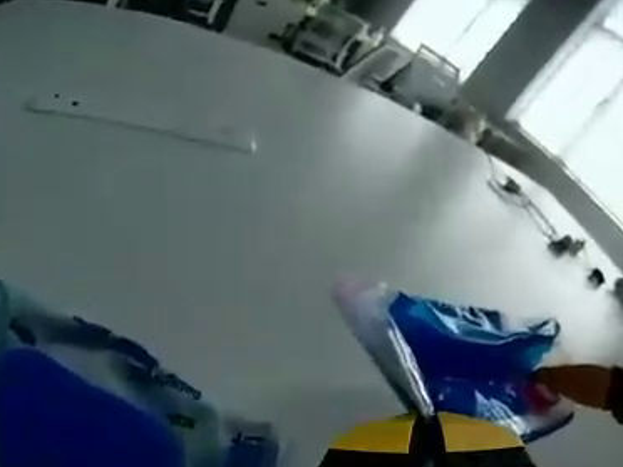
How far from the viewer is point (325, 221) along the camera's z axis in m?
0.37

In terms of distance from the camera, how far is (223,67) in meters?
0.60

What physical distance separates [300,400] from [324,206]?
9.01 inches

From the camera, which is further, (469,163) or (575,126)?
(575,126)

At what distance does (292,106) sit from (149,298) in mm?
465

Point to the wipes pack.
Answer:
(74,437)

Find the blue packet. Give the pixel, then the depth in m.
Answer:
(463, 354), 0.143 m

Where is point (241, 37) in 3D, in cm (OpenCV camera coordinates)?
(-70.6, -165.5, 270.7)

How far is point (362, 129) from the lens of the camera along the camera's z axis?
677 millimetres

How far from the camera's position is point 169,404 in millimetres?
158

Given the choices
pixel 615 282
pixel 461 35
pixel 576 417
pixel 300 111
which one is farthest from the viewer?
pixel 461 35

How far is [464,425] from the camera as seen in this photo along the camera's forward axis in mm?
83

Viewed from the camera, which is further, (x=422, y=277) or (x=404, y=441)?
(x=422, y=277)

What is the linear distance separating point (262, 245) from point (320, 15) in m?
3.17

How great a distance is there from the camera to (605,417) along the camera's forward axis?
0.958 ft

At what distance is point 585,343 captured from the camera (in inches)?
16.67

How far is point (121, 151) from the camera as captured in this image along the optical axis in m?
0.31

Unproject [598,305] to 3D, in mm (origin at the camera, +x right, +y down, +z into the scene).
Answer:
(645, 160, 604)

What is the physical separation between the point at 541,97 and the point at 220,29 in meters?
2.63
